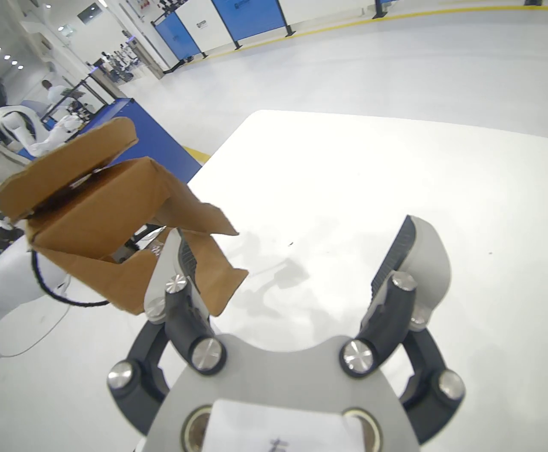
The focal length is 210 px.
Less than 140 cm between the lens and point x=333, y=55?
nope

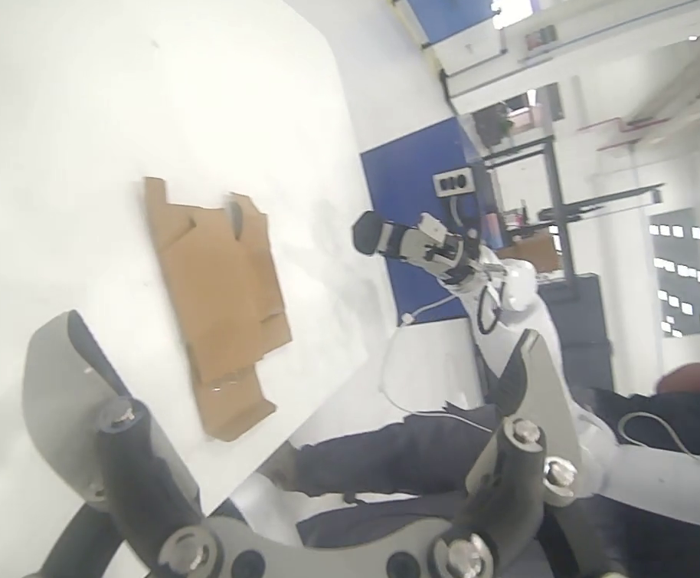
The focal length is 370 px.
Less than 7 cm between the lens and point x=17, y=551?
nope

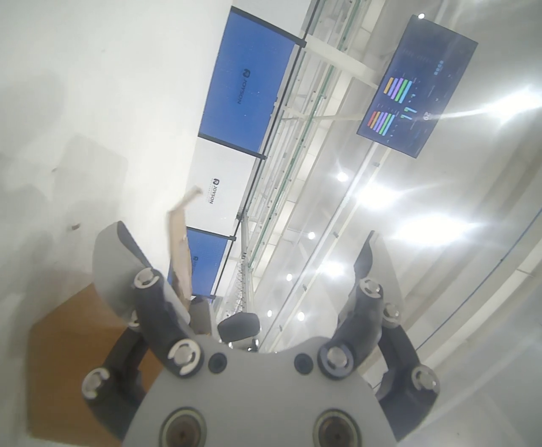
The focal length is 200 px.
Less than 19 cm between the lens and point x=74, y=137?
yep

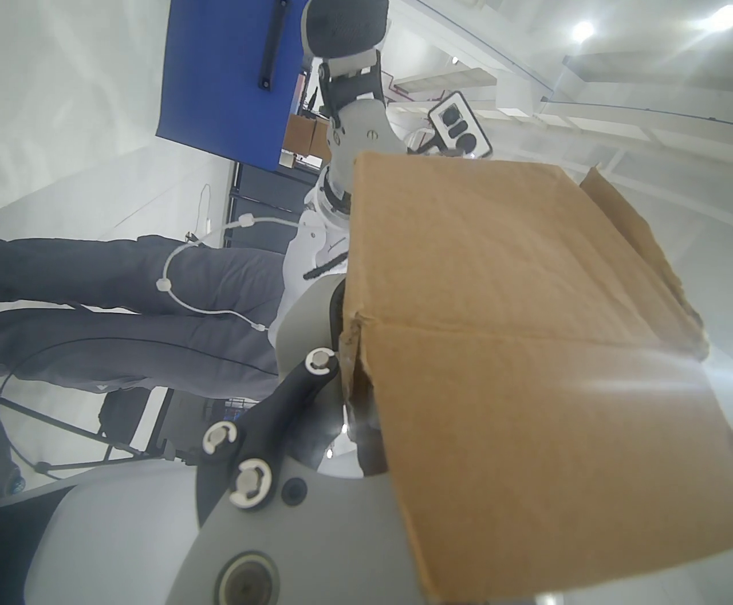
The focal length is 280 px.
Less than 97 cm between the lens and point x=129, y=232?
nope

